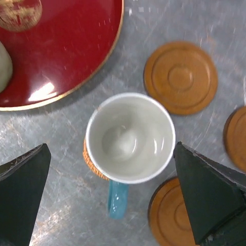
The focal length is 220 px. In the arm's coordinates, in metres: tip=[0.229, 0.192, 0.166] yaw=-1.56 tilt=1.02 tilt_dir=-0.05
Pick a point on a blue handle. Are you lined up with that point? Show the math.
Blue handle: pixel (118, 200)
Spot straight below the gripper: (102, 150)
Offset right in the image ~ 0.012 m
Offset up in the image ~ -0.046 m
Image right, in the arm's axes = (cos(yaw), sin(yaw)) = (cos(-1.56), sin(-1.56)) = (0.011, -1.000)
Image up, in the arm's axes = (-sin(yaw), cos(yaw)) = (1.000, 0.011)
Move = offset right * image right + offset up * image up = 0.012 * (0.011, -1.000) + (-0.046) * (1.000, 0.011) = (-0.046, -0.013) m
Goal = tip + move = (0.229, 0.192) + (-0.046, -0.013) = (0.183, 0.179) m
Length of the move = sqrt((-0.046)**2 + (-0.013)**2) = 0.048 m
Lined up (within 0.02 m)? 0.048 >= 0.02, so no
